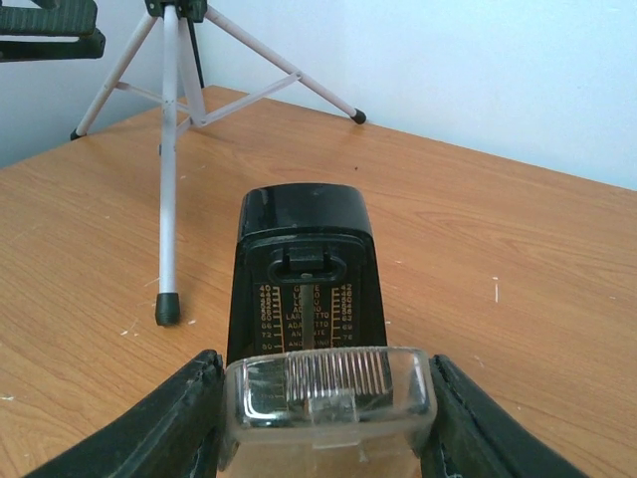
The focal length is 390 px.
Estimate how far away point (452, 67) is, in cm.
53.8
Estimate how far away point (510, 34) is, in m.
0.481
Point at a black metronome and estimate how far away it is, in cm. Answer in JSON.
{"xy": [306, 283], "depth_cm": 10.6}
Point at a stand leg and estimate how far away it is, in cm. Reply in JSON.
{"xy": [166, 309], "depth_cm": 31.5}
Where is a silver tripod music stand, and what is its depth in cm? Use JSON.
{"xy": [177, 42], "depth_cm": 37.8}
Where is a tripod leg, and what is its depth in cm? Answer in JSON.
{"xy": [213, 15], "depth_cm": 42.4}
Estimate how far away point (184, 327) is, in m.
0.323
